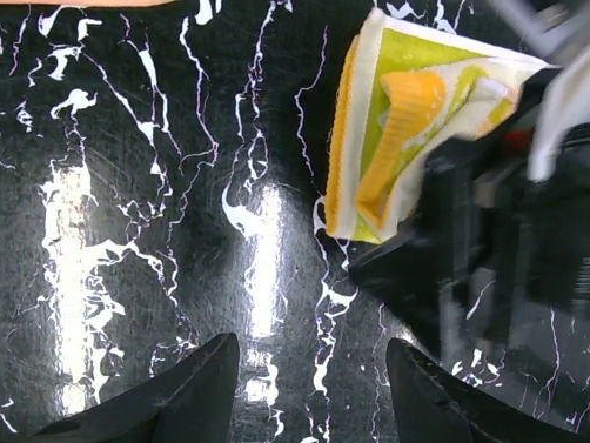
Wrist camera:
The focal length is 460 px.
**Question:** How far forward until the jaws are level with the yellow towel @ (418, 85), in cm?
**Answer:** 16.6

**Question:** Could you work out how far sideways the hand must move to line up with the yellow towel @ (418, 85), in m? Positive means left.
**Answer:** -0.056

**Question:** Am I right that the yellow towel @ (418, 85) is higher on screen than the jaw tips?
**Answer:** yes

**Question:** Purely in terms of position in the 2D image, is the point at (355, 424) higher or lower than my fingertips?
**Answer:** lower

